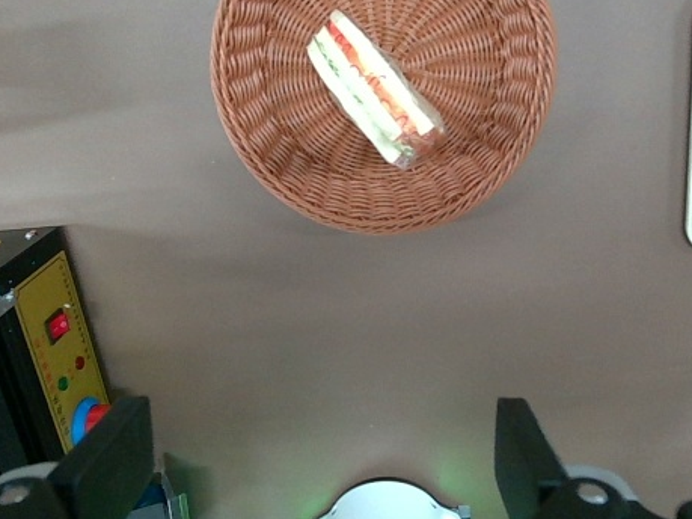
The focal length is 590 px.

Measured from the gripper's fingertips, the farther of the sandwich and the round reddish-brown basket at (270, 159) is the round reddish-brown basket.
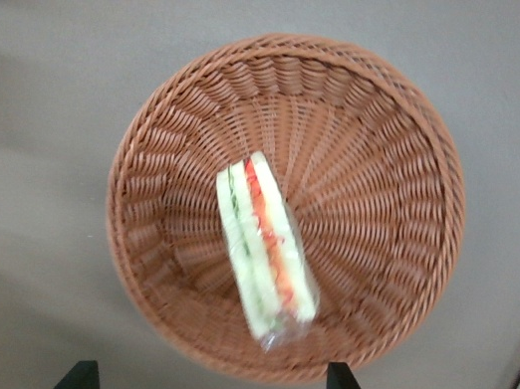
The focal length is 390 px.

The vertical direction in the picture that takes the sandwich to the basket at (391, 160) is up.
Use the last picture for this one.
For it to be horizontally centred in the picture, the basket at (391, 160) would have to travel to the left.
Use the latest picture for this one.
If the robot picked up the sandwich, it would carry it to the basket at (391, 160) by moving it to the right in the frame.
